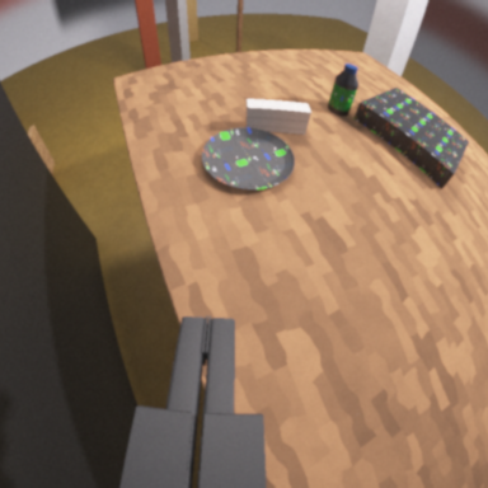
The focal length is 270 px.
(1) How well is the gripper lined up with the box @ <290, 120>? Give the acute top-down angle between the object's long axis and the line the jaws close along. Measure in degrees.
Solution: 1
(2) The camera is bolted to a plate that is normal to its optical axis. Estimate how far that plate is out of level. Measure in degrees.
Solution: 30
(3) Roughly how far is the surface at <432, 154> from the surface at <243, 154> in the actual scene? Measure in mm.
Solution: 392
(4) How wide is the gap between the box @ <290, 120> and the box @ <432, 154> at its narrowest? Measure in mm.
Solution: 149
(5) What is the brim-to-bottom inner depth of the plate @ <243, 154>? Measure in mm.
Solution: 9
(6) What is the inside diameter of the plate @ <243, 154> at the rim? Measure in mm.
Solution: 154
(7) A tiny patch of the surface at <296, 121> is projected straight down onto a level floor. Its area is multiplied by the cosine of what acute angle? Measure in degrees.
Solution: 90
